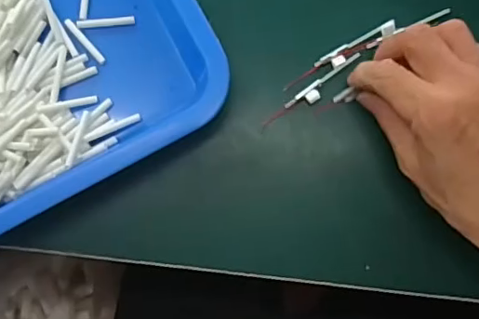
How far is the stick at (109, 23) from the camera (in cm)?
37.3
